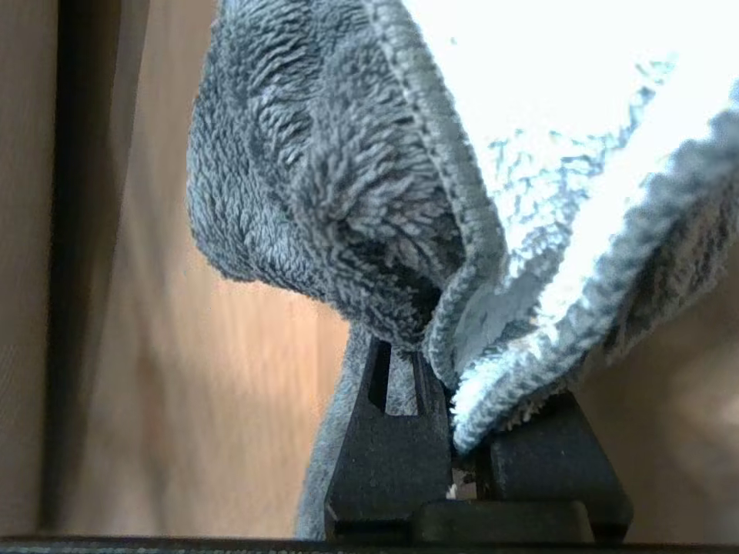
What's the range from the camera to the point at (x=174, y=278), in millimeters?
305 millimeters.
depth check: the point at (x=82, y=171) beyond the point at (x=299, y=331)? Write 1 for yes and 0 for no.
1
Report the point-to-point distance between the point at (x=110, y=141) and the point at (x=143, y=110). I need it in millimeters.
42 millimeters.
please estimate depth for the point at (x=164, y=221)
I need it in millimeters.
304 millimeters.
Measure the point at (x=299, y=331) to the point at (x=121, y=252), straight line. I need it in millimeters.
162 millimeters.
Range to the point at (x=143, y=110), in millimeters?
299 millimeters.
